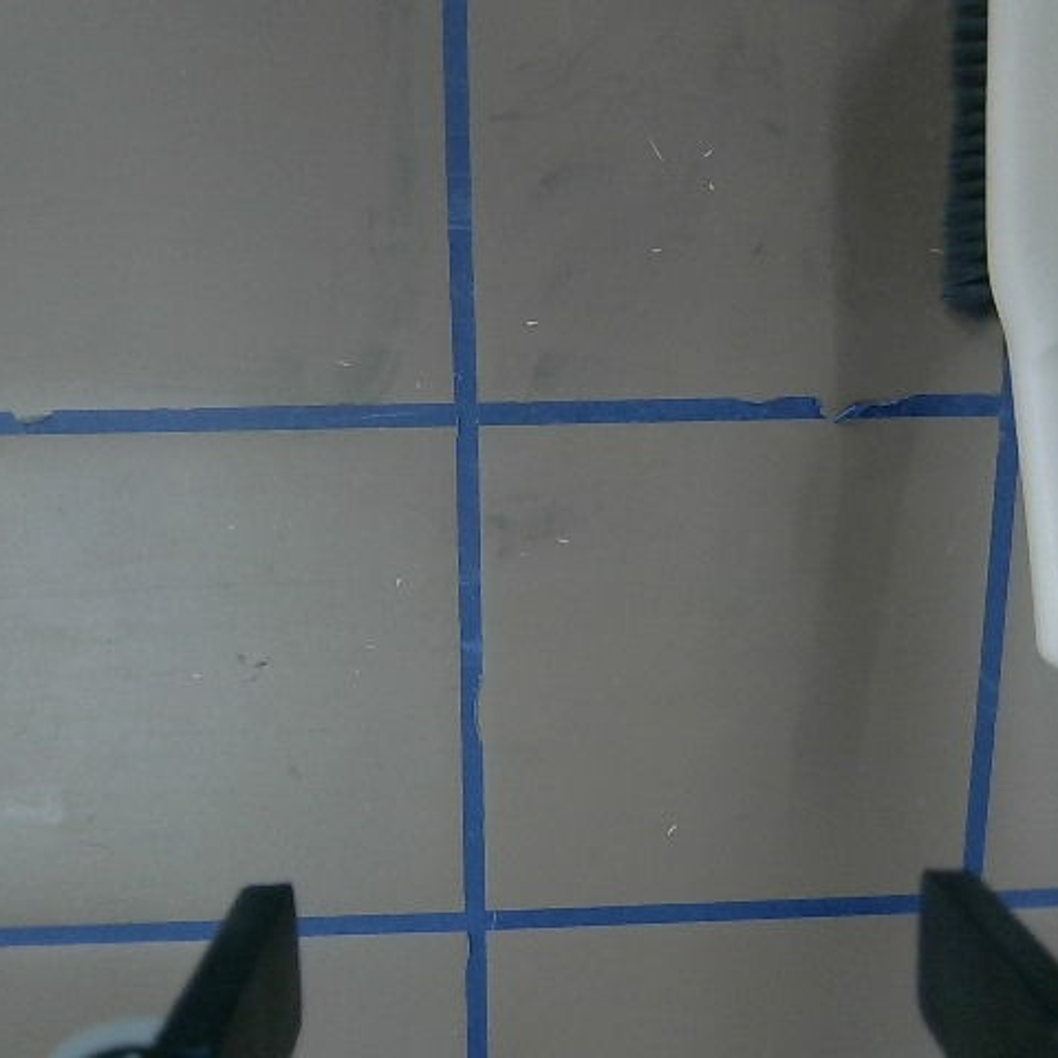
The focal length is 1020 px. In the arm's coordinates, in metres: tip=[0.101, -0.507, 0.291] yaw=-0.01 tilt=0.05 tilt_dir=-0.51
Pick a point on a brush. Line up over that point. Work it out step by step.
Brush: at (1021, 54)
Spot straight below the gripper: (526, 579)
Error right in the image ≈ 0.178 m
Error up in the image ≈ 0.196 m
Image right, in the arm's axes = (cos(yaw), sin(yaw)) = (cos(-0.01), sin(-0.01)) = (1.000, -0.010)
Image up, in the arm's axes = (-sin(yaw), cos(yaw)) = (0.010, 1.000)
Move = error right × image right + error up × image up = 0.178 × (1.000, -0.010) + 0.196 × (0.010, 1.000) = (0.180, 0.194) m
New position = tip + move = (0.101, -0.507) + (0.180, 0.194) = (0.281, -0.313) m
Distance to move = √(0.180² + 0.194²) = 0.265 m
Already lined up (within 0.02 m)? 0.265 ≥ 0.02, so no
